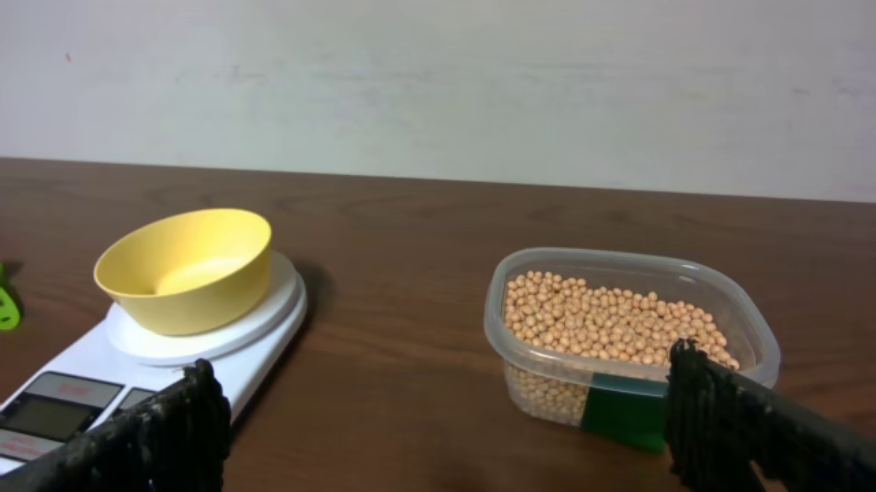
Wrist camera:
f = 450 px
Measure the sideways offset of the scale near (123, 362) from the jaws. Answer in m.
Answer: left 0.218 metres
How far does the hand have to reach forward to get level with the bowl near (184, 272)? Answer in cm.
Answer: 24.9 centimetres
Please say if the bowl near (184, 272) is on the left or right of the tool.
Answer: left
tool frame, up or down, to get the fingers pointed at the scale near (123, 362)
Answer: down
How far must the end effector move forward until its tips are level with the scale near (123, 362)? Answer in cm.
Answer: 17.2 centimetres
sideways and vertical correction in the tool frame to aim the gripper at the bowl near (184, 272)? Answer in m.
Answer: left 0.208 metres, then down 0.102 metres
